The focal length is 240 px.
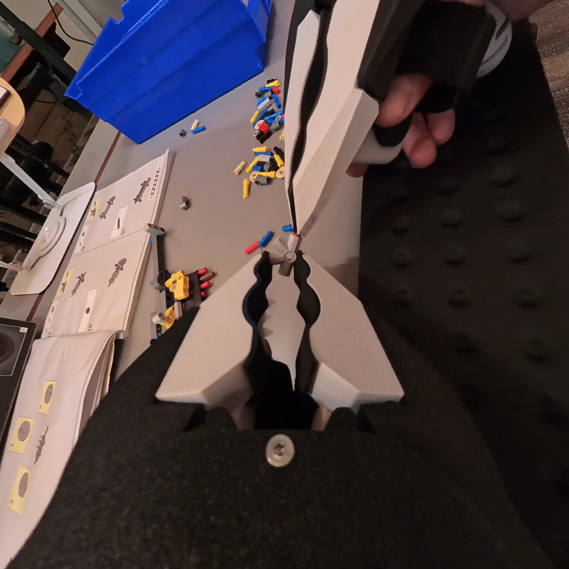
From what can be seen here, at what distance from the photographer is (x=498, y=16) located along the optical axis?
0.124 m

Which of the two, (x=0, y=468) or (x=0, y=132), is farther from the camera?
(x=0, y=132)

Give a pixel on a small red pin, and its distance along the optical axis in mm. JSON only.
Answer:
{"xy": [295, 234], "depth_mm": 134}

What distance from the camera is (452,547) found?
0.038 metres

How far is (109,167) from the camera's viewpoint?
456mm

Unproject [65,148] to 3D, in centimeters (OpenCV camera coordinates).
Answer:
(-277.6, -172.9, 302.4)

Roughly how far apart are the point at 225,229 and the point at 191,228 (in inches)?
2.10

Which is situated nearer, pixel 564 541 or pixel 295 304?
pixel 564 541

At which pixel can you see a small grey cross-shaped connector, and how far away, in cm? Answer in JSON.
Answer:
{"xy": [287, 256], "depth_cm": 13.5}

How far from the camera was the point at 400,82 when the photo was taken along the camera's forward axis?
0.097 m

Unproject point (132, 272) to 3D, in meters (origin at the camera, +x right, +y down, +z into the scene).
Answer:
(-0.178, -0.014, 0.279)

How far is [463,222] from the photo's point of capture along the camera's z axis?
124mm

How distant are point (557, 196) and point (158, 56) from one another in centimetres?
42.0

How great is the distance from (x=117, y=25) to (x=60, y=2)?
197.05 inches

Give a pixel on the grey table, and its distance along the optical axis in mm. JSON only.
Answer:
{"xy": [215, 190], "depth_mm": 271}

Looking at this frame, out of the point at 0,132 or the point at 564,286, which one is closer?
the point at 564,286

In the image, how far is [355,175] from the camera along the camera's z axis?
15.4 centimetres

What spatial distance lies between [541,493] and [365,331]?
0.082 m

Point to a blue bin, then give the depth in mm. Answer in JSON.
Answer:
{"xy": [172, 61], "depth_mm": 305}

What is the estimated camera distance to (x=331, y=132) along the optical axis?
98 mm

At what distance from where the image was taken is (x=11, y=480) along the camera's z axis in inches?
9.69
